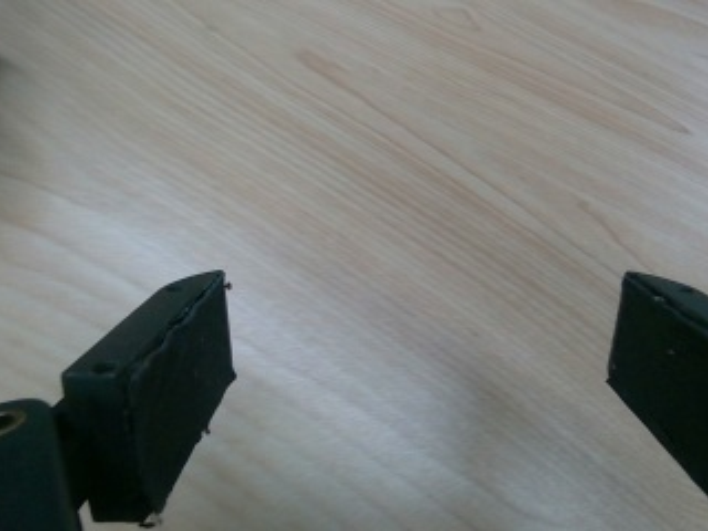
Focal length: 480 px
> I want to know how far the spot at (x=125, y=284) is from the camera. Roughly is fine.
roughly 6 in
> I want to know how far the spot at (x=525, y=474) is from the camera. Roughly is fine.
roughly 5 in
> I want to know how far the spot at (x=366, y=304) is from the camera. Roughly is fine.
roughly 6 in
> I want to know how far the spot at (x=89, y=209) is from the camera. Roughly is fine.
roughly 6 in
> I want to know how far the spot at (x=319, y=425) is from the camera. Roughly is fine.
roughly 5 in
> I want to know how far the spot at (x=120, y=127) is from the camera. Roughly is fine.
roughly 6 in
